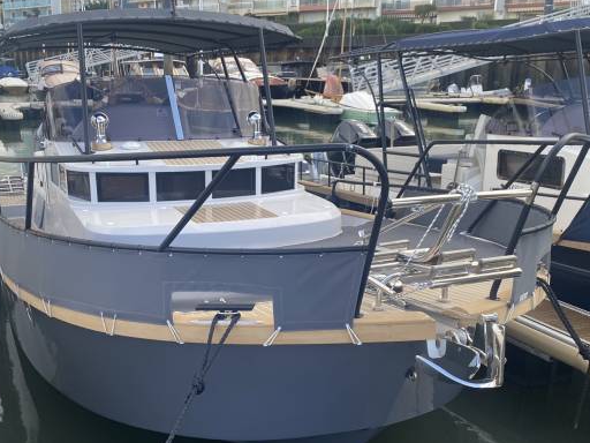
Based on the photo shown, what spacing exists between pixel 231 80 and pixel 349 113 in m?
27.3

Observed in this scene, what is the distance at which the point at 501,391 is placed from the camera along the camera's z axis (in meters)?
7.64

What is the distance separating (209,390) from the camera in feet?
14.6

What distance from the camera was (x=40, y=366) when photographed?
5.93 m

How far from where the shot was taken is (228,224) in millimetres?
5463

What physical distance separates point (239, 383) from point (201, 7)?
5367 cm

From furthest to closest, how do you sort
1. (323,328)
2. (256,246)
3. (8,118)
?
(8,118) > (256,246) > (323,328)

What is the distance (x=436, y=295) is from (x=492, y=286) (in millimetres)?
391

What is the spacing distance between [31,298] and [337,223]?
2668 millimetres

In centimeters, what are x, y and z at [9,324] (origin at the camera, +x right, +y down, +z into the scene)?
(-358, 129, 827)

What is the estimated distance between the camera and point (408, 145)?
1517 cm

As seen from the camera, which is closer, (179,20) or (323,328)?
(323,328)

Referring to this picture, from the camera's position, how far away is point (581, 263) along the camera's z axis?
7.94 metres

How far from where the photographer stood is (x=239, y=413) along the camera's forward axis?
450cm

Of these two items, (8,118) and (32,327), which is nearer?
(32,327)

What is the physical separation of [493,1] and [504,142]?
47700 mm

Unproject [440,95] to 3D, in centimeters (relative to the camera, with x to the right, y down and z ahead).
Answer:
(791, -685, 3871)

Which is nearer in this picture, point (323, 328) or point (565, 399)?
point (323, 328)

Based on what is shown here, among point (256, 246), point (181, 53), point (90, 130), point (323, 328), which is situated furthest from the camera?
point (181, 53)

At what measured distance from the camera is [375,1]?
56.4 metres

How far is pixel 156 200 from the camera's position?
5.99 m

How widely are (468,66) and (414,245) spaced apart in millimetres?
26823

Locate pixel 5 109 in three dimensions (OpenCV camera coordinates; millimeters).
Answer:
(-14248, -5538, 33010)
